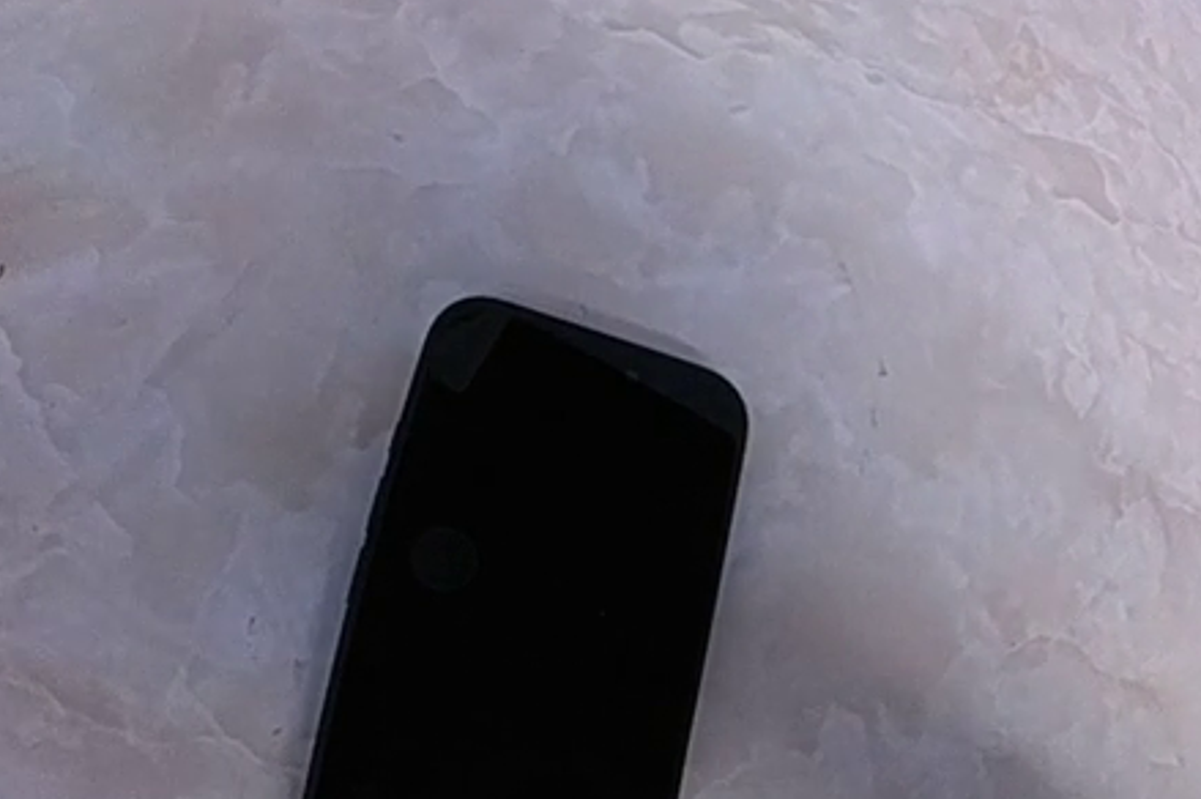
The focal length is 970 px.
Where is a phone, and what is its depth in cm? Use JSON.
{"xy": [512, 690], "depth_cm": 18.1}
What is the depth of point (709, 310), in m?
0.225
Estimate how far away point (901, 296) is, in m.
0.249
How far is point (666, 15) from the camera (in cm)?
24.2
